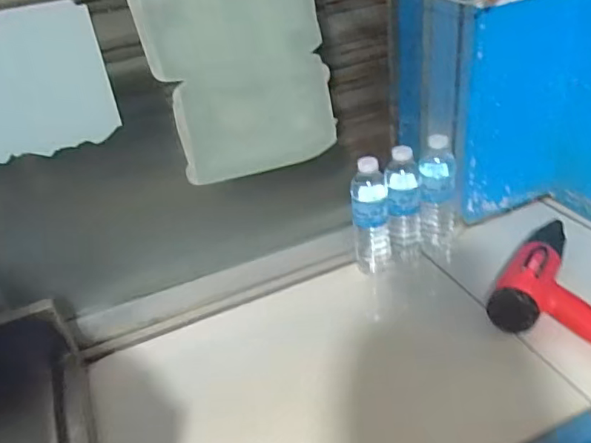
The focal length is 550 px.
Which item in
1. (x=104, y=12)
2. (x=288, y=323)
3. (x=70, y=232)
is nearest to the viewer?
(x=104, y=12)

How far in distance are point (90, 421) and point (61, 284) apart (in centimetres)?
19.7

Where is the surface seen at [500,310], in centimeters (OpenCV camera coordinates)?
(29.3, 12.6, 76.4)

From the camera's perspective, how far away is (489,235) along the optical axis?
100.2 cm

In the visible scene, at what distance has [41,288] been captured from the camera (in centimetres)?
77.0

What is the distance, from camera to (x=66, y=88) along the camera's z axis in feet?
2.234

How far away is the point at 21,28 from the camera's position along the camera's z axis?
63.4 cm

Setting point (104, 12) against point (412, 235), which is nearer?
point (104, 12)

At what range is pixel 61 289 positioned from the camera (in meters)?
0.789

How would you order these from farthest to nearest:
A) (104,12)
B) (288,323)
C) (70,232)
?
1. (288,323)
2. (70,232)
3. (104,12)

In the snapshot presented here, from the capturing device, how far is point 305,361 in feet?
2.704

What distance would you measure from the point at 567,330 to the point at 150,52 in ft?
2.187

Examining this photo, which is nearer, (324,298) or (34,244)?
(34,244)

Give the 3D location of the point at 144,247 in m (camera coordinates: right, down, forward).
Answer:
(-0.230, 0.041, 0.841)

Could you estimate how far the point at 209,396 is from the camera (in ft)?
2.549

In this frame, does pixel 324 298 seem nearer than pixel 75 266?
No

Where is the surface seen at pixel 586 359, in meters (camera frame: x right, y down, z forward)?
(0.390, 0.186, 0.714)

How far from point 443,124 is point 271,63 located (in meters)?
0.327

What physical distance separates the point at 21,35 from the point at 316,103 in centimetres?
38.3

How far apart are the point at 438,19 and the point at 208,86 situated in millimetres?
360

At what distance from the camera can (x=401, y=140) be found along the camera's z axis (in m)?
1.154

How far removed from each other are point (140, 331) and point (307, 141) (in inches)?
15.39

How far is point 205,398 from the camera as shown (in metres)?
0.774
